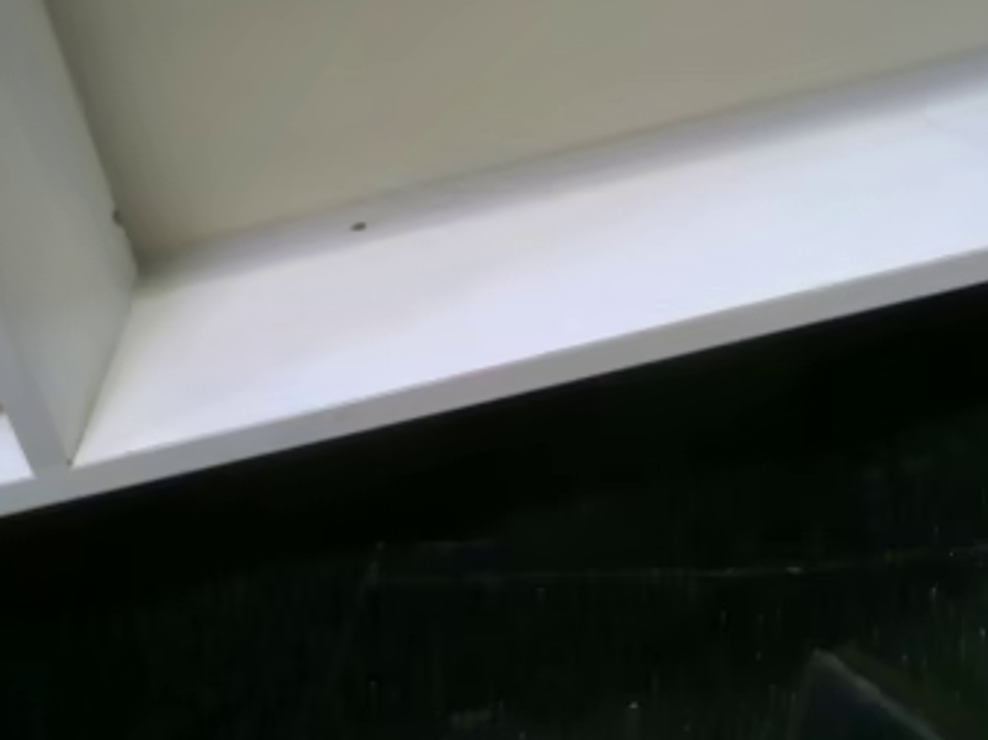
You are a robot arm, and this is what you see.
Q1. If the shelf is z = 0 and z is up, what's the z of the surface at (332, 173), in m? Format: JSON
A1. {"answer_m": 0.018}

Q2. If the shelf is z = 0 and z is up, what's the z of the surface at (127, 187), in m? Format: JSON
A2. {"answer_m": 0.037}

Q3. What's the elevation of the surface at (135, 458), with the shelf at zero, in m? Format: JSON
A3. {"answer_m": 0.000}

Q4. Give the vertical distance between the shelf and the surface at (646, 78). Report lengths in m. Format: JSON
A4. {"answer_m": 0.026}

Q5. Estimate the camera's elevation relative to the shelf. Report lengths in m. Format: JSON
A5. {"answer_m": 0.156}

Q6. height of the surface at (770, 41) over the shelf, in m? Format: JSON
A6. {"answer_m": 0.029}

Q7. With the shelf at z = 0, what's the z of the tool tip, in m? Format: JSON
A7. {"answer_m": 0.084}

